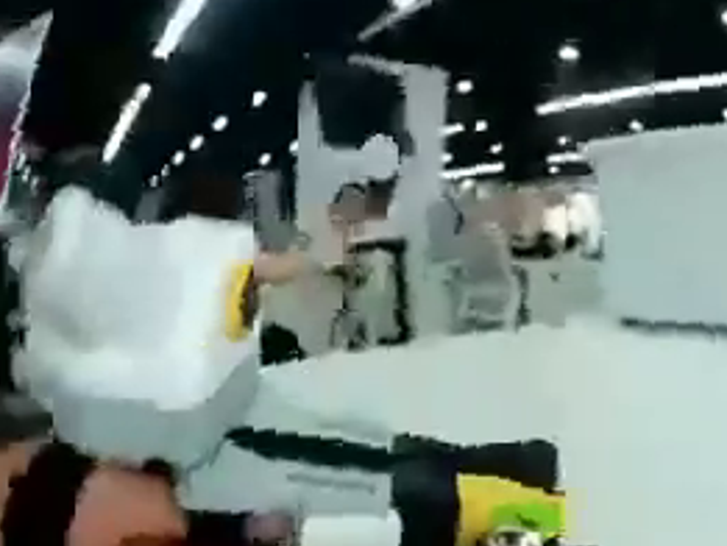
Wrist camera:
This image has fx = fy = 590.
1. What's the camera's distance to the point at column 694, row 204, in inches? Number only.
26.4
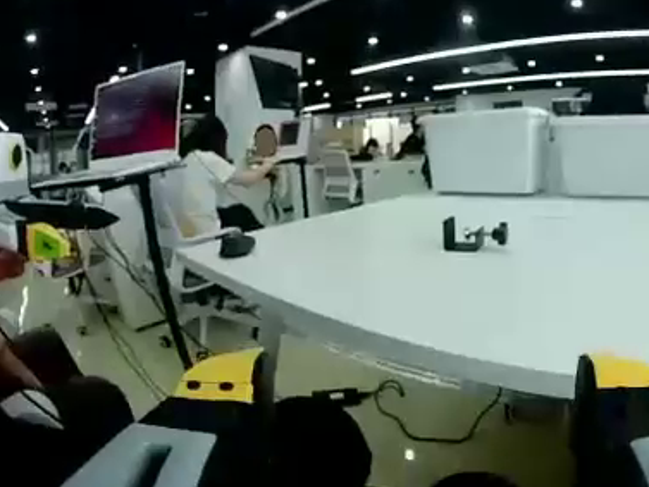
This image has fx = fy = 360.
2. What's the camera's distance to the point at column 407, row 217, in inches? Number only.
34.1
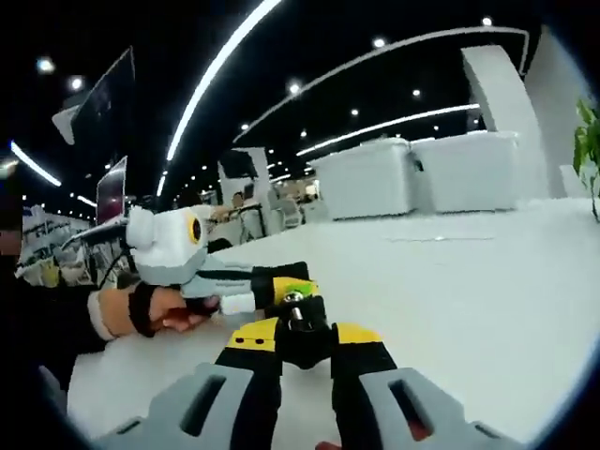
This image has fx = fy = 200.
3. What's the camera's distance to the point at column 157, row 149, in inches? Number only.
120.5
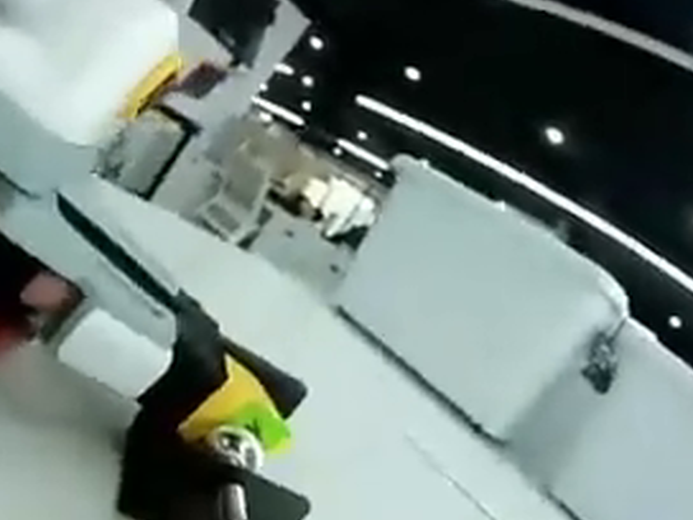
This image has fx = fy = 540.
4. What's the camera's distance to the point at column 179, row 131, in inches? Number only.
77.4
